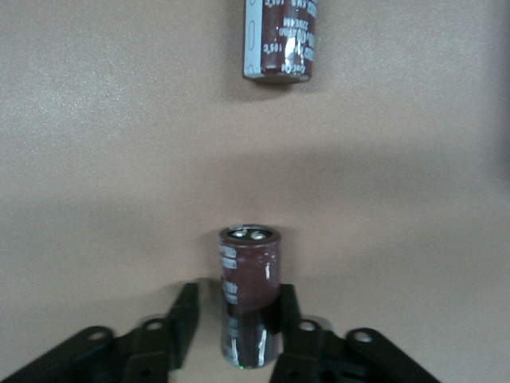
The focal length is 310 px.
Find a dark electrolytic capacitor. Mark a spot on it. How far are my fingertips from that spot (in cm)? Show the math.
Where the fingertips would meet: pixel (238, 311), depth ≈ 16.4 cm
Dark electrolytic capacitor: pixel (249, 246), depth ≈ 13.1 cm
Ahead = object depth − fingertip depth = 13.1 − 16.4 = -3.3 cm
Right of the fingertips ≈ 0.7 cm
Down from the fingertips ≈ -4.0 cm
Total distance = √(ahead² + right² + down²) = √((-3.3)² + 0.7² + (-4.0)²) = 5.2 cm
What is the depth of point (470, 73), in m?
0.150
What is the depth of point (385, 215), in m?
0.161
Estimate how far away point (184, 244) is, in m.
0.157
